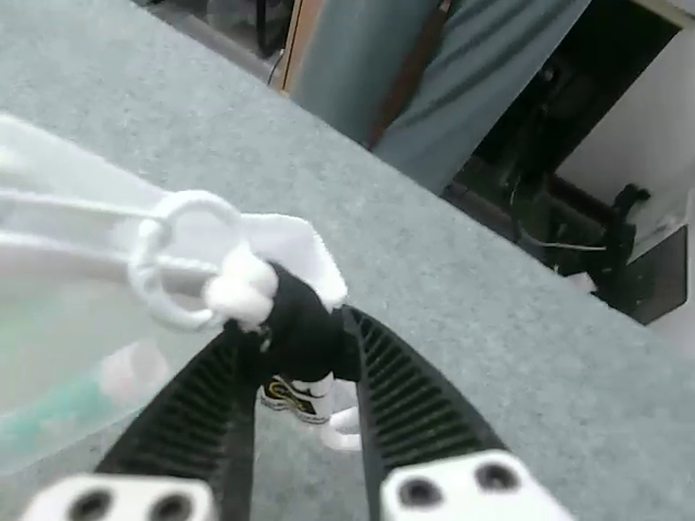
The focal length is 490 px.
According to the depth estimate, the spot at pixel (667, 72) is 1.28m from the camera.
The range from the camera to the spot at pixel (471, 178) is 1.49m.
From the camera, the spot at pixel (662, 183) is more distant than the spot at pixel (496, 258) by 0.93m.
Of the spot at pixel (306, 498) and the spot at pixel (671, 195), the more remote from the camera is the spot at pixel (671, 195).
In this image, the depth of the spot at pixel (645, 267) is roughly 1.18m.
